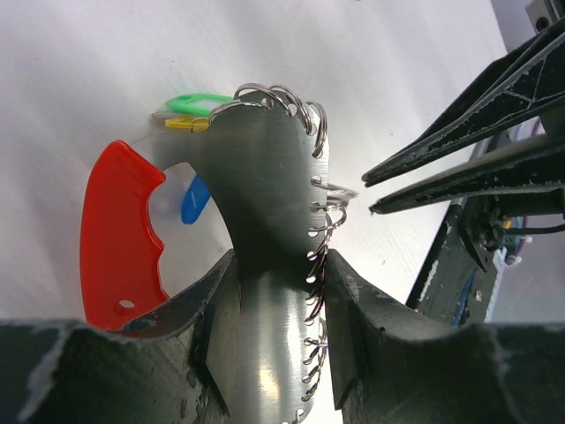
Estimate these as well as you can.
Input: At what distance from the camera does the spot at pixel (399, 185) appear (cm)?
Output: Approximately 28.5 centimeters.
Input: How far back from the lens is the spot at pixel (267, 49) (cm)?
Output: Approximately 20.4 centimeters.
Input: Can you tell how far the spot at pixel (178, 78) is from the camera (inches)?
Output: Approximately 6.5 inches.
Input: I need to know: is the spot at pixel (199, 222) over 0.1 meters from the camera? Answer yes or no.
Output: Yes.
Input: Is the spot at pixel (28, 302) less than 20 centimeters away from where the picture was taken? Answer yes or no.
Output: Yes.
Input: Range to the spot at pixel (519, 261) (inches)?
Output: Approximately 18.0 inches.
